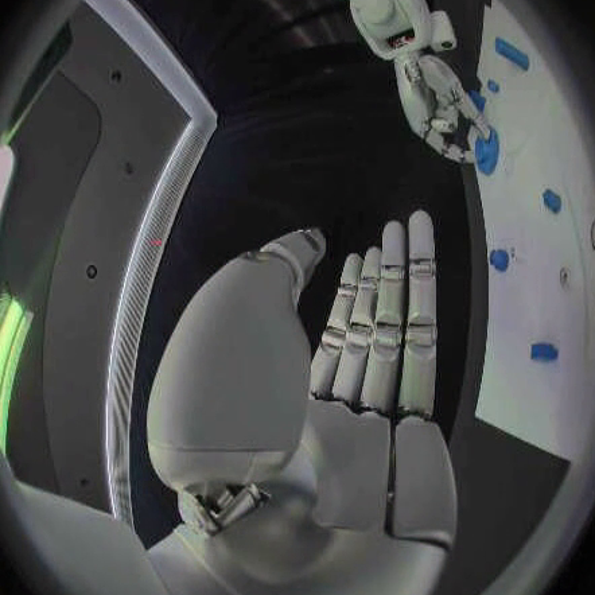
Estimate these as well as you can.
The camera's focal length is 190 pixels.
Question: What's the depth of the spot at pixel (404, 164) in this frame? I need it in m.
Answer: roughly 0.588 m

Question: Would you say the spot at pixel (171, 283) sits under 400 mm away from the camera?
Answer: nope

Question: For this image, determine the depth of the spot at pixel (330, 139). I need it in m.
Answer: roughly 0.748 m

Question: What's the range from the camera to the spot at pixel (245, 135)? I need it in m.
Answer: roughly 1.022 m

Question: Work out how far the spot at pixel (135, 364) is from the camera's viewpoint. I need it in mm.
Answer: roughly 956 mm

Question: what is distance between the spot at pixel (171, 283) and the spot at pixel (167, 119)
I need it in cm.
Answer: roughly 107.5 cm

